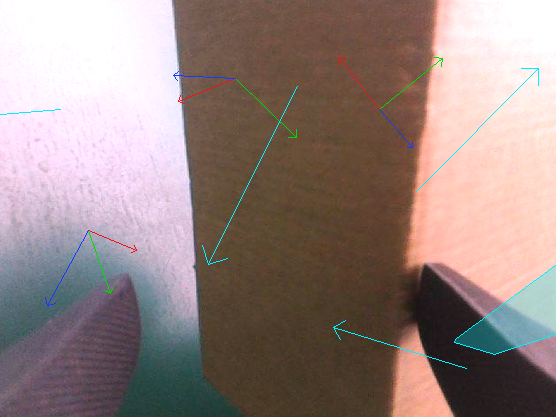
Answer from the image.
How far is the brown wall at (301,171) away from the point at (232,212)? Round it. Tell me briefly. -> ~4 cm
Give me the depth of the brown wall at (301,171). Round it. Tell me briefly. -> Somewhere near 14 cm.
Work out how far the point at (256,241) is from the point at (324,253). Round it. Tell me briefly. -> Just about 3 cm.
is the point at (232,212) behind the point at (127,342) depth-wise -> Yes
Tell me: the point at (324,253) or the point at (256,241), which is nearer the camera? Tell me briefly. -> The point at (324,253) is closer.
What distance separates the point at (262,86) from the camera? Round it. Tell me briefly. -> Approximately 15 cm.
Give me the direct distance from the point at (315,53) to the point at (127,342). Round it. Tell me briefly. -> Around 10 cm.
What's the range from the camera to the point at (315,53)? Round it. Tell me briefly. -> 13 cm or so.
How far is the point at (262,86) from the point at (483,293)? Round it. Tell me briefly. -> The distance is about 9 cm.
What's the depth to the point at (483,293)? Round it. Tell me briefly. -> 10 cm from the camera.
